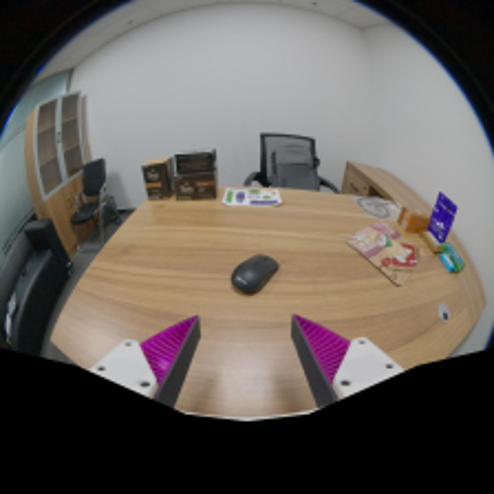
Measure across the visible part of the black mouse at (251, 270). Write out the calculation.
Physical size ~ 5.4 cm
Endpoints: (244, 263), (264, 283)
Size in pixels = sqrt((264 - 244)**2 + (283 - 263)**2) = 28 px
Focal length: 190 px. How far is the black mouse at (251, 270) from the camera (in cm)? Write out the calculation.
Distance from the camera = focal length * physical size / size in pixels = 190 * 5.4 / 28 = 36.6 cm
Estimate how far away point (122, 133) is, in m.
1.43
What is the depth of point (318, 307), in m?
0.32
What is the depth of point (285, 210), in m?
0.60
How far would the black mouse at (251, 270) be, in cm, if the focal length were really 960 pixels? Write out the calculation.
Distance from the camera = focal length * physical size / size in pixels = 960 * 5.4 / 28 = 185.1 cm
